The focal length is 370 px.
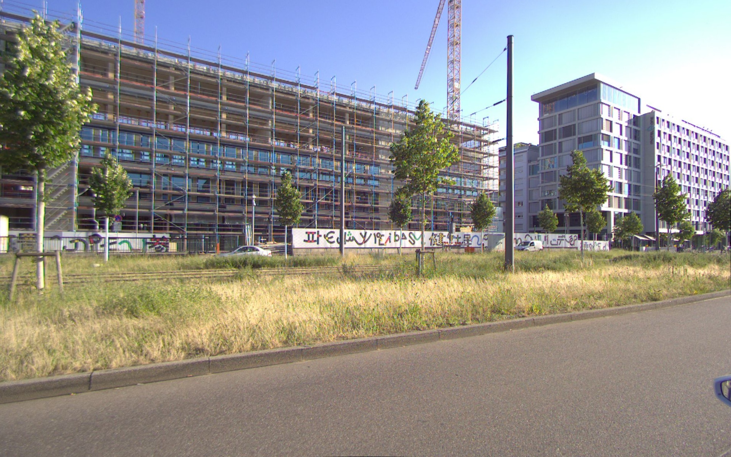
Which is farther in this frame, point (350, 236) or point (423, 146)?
point (350, 236)

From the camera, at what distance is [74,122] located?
7486mm

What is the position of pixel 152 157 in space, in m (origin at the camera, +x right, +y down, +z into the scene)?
(-22.66, -7.47, 39.28)

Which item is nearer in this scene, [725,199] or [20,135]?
[20,135]

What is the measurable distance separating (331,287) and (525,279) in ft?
17.7

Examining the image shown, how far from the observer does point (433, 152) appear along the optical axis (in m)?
12.4

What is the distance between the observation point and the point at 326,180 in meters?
48.3

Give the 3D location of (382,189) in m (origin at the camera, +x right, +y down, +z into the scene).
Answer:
(2.02, -5.89, 54.88)

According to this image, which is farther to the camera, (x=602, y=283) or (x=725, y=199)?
(x=725, y=199)

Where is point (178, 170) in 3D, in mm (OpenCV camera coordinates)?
(-20627, -6336, 40774)

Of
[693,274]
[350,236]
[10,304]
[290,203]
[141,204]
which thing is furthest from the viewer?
[350,236]

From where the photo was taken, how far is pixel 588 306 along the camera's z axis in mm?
7117

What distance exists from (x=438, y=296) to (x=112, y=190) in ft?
64.8

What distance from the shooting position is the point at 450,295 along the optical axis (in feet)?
25.2

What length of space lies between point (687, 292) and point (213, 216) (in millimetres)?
41999

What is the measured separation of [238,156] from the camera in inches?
1694

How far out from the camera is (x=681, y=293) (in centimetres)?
898

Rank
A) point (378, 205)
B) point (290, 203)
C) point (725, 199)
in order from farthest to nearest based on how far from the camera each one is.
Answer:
1. point (378, 205)
2. point (725, 199)
3. point (290, 203)

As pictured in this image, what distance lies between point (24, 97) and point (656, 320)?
12.1 meters

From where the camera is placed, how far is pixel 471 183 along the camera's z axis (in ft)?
204

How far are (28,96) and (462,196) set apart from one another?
6023 centimetres

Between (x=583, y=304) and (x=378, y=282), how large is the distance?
4612 mm

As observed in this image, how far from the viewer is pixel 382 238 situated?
4662 cm
